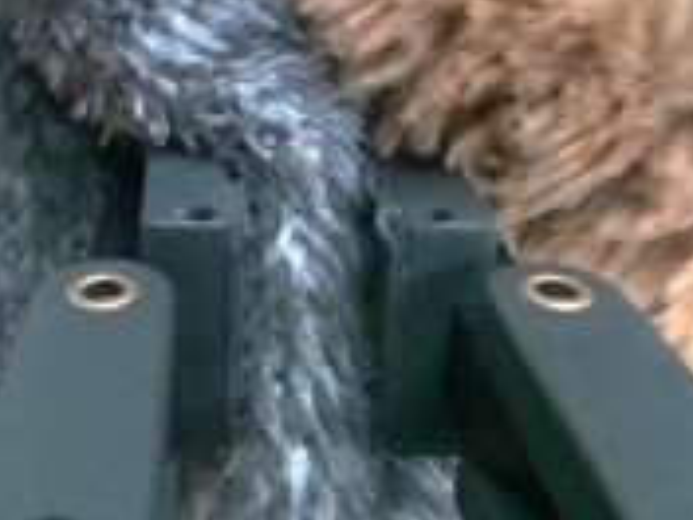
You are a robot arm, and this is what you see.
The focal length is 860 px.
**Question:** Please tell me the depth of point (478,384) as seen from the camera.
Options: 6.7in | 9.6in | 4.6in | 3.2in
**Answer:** 3.2in

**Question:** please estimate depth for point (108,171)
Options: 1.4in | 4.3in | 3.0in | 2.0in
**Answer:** 4.3in

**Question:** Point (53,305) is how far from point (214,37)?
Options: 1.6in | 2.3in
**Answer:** 1.6in

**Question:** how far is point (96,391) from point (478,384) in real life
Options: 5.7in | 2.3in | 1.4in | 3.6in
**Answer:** 1.4in

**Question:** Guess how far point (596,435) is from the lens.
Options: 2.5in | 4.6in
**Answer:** 2.5in

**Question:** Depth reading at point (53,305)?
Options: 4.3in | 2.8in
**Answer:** 2.8in

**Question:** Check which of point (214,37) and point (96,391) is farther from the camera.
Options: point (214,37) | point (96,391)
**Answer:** point (214,37)

